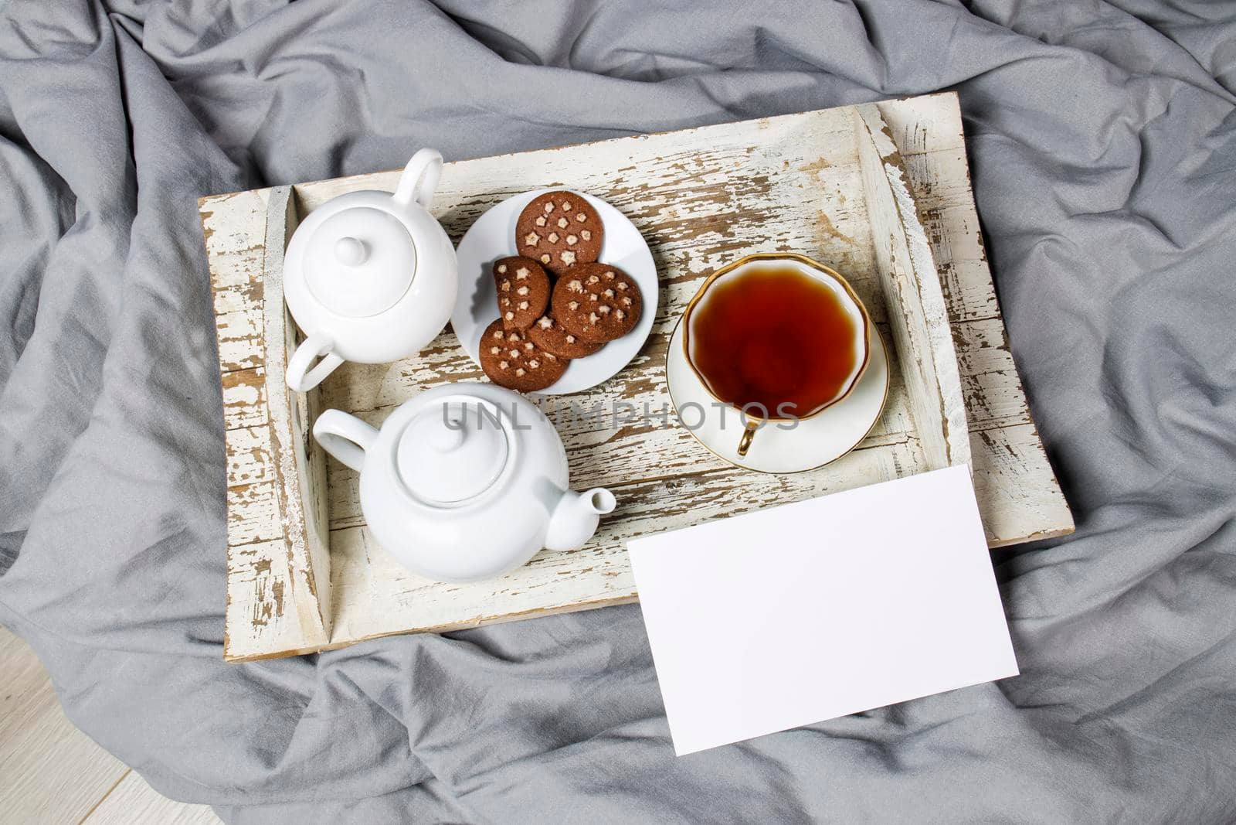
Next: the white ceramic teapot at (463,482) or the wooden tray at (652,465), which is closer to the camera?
Going with the white ceramic teapot.

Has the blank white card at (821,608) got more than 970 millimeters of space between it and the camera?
no

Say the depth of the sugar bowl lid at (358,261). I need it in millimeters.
About 606 millimeters from the camera.

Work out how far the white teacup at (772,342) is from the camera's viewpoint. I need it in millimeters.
Depth: 674 millimeters.

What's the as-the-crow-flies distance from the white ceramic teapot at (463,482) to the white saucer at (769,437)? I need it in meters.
It's about 0.204 meters.

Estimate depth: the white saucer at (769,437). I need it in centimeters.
I'd say 68.0 centimeters.

